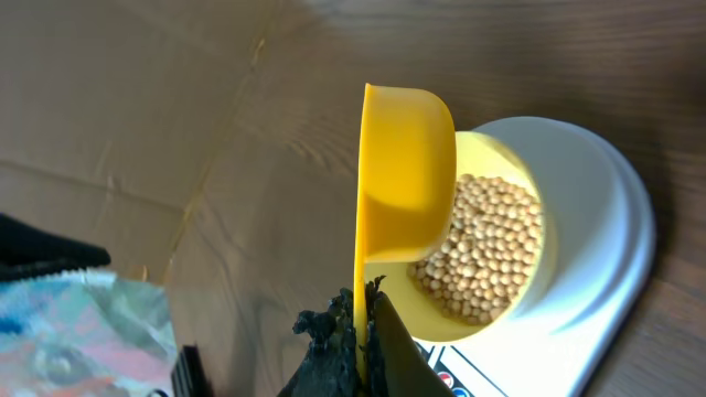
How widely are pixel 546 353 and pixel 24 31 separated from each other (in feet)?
3.11

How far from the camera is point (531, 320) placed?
0.632 feet

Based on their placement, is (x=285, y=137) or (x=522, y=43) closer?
(x=522, y=43)

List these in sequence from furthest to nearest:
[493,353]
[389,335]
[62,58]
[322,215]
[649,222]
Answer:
[62,58]
[322,215]
[493,353]
[649,222]
[389,335]

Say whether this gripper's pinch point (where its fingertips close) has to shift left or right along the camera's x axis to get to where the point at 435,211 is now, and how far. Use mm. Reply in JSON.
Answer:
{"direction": "right", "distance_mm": 25}

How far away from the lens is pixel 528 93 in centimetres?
27.7

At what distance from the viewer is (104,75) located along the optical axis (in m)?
0.74

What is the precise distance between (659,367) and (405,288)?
13.3 cm

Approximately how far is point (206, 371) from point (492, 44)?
1.925 feet

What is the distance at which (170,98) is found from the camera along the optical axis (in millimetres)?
809

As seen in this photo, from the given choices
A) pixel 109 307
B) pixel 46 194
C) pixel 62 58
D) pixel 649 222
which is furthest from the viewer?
pixel 109 307

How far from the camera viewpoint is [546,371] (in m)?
0.19

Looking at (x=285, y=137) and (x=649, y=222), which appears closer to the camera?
(x=649, y=222)

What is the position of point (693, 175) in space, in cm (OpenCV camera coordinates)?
(18.1, -1.1, 18.7)

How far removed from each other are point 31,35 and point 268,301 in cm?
69.4

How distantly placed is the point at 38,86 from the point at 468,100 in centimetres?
82.1

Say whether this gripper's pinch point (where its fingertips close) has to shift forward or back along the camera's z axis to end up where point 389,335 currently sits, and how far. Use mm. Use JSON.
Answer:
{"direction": "back", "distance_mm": 23}

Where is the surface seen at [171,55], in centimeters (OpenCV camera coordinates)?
(-39.5, -31.2, 78.7)

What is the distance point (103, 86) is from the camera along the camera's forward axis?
0.74 meters

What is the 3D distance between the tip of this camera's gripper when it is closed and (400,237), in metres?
0.03

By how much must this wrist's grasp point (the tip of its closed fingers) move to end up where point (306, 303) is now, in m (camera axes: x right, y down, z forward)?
(-0.050, 0.089, 0.318)

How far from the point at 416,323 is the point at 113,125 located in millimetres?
821

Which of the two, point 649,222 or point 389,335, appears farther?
point 649,222

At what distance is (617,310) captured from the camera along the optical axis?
0.581 ft

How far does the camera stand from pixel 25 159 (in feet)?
2.35

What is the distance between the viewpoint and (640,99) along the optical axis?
0.710ft

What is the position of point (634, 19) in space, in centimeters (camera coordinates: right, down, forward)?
(18.8, -11.7, 23.3)
